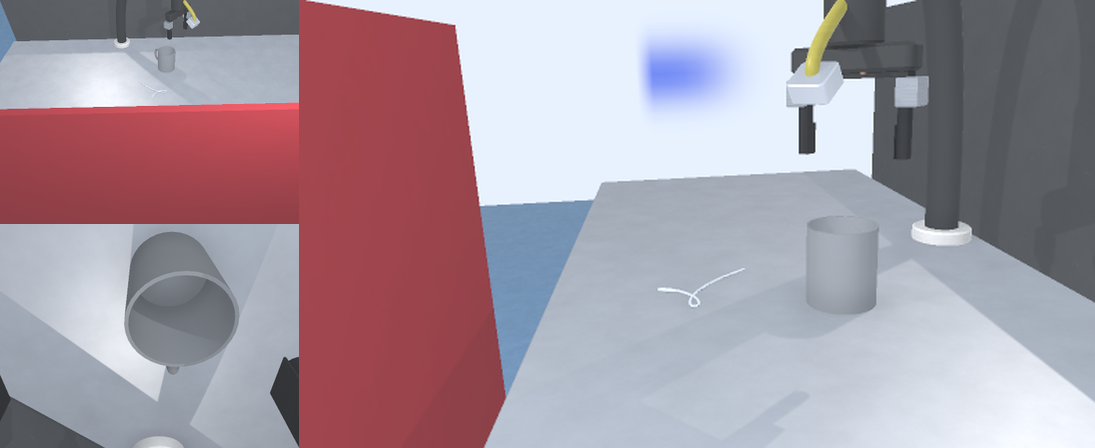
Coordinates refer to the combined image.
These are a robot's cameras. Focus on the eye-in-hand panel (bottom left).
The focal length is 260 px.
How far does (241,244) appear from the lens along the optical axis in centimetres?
25.6

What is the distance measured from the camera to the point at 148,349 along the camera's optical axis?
21.8 cm

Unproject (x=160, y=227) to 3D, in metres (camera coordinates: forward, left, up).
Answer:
(0.244, -0.010, 0.104)

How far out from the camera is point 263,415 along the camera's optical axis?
0.41m

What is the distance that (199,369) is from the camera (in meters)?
0.35

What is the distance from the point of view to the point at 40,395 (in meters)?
0.38

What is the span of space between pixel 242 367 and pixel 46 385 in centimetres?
26.7

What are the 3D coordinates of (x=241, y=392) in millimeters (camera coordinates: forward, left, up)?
(384, -130, -81)

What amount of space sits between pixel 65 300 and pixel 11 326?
0.08 metres

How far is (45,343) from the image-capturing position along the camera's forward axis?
12.70 inches

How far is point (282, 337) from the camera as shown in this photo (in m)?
0.33

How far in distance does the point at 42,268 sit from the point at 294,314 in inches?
11.25

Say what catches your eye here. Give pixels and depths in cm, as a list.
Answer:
- mug [177, 303]: 28.9 cm

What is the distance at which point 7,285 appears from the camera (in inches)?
10.83
